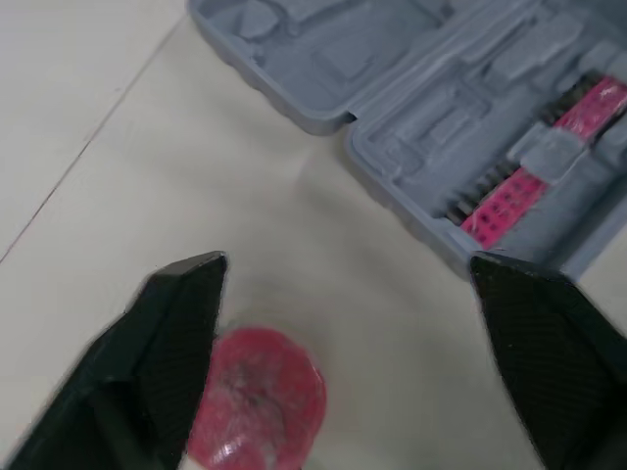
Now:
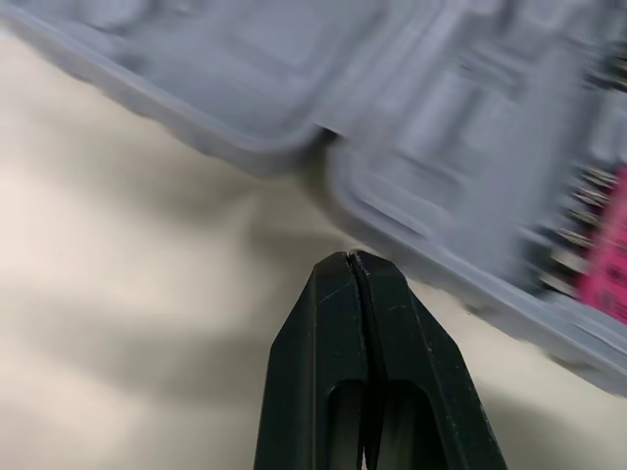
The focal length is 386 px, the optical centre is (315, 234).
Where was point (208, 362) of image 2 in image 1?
[373, 264]
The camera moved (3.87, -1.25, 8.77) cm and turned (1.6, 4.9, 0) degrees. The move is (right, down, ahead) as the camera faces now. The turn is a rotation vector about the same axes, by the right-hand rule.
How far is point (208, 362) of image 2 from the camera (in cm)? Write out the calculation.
In image 1: (373, 264)
Lens distortion: small
Corrected for the turn = (373, 264) rotated by (-1.6, -4.9, 0) degrees = (340, 275)
Parallax in x = 340 - 208 = 132 px
Pixels from centre = 340 - 315 = 25 px
Depth = (focal length × move right - pixels from centre × move ahead) / parallax = (386 × 3.87 - 25 × 8.77) / 132 = (1493.82 - 219.25) / 132 = 1274.57 / 132 = 9.7 cm
